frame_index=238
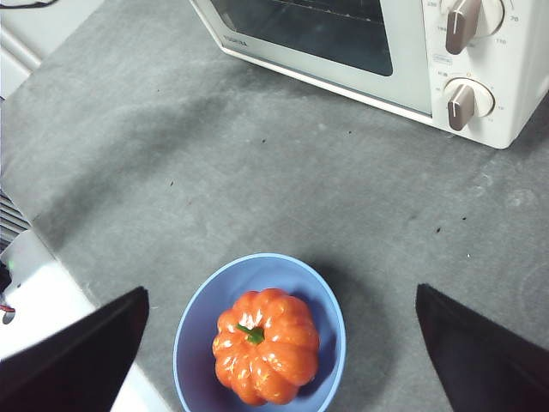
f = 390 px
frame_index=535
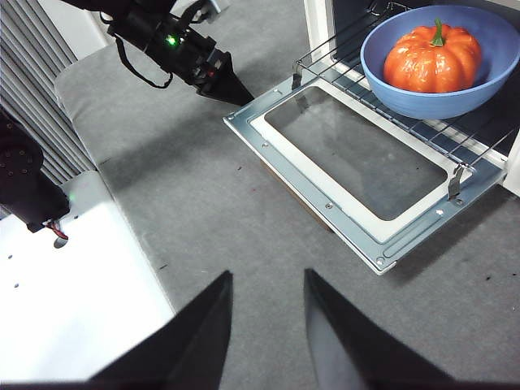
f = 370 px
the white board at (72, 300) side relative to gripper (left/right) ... left
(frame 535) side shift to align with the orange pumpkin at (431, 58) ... right: 14 cm
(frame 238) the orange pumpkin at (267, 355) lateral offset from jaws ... left: 1 cm
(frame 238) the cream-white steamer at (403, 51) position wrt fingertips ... right: 9 cm / up: 7 cm / forward: 21 cm
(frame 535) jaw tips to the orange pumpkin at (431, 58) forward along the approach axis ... 24 cm
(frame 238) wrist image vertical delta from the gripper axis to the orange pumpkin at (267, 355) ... down: 12 cm
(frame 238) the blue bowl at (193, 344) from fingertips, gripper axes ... left: 7 cm / down: 14 cm / forward: 14 cm
